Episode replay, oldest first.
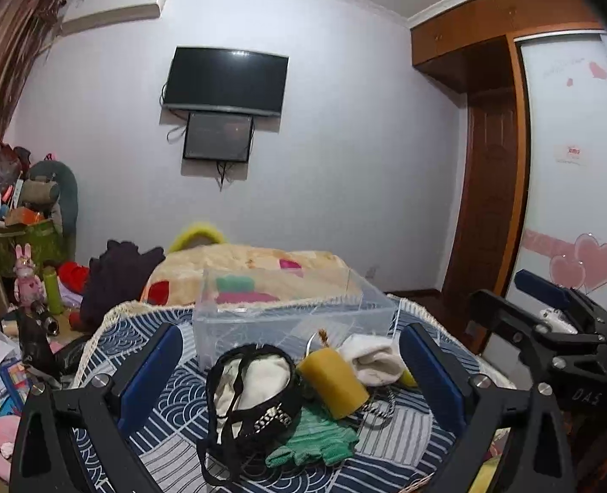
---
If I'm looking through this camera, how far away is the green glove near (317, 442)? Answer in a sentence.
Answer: The green glove near (317, 442) sits 6.6 inches from the camera.
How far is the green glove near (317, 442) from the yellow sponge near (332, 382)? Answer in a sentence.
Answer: distance from the green glove near (317, 442) to the yellow sponge near (332, 382) is roughly 2.1 inches
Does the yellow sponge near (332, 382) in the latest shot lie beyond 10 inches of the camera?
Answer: No
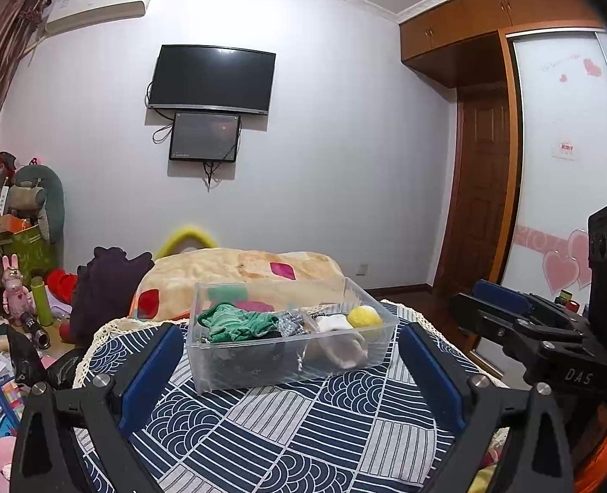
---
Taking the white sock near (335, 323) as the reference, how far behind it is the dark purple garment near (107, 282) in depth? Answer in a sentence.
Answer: Relative to the white sock near (335, 323), the dark purple garment near (107, 282) is further back by 11.7 inches.
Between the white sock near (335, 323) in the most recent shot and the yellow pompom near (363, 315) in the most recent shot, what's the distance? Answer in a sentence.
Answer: Measured point to point, the white sock near (335, 323) in the most recent shot and the yellow pompom near (363, 315) in the most recent shot are 1.6 inches apart.
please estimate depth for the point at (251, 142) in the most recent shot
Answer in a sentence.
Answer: From the lens, the point at (251, 142) in the most recent shot is about 59.3 inches away.
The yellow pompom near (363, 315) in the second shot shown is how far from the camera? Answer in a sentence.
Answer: The yellow pompom near (363, 315) in the second shot shown has a depth from the camera of 12.9 inches.
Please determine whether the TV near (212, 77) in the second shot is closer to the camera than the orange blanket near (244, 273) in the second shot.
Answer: No
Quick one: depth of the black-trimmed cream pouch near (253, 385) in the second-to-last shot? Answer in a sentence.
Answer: In camera coordinates, the black-trimmed cream pouch near (253, 385) in the second-to-last shot has a depth of 7.6 inches.
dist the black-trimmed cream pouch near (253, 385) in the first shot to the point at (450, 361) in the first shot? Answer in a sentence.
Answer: The estimated distance from the point at (450, 361) in the first shot to the black-trimmed cream pouch near (253, 385) in the first shot is 6.5 inches.
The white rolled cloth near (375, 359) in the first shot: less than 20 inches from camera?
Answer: Yes
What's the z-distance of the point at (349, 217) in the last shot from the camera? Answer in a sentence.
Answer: The point at (349, 217) in the last shot is at a depth of 74.9 inches.
